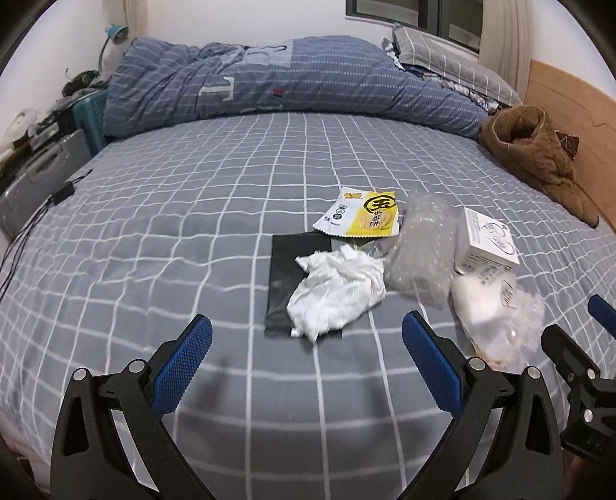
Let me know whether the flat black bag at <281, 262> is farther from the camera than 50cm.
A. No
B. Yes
A
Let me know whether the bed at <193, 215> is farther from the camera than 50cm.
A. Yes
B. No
B
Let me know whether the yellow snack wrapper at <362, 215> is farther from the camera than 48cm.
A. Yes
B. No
B
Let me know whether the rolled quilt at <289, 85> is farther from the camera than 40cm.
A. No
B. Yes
B
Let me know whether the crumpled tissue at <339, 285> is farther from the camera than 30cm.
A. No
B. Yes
A
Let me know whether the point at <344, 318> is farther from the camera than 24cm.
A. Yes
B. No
B
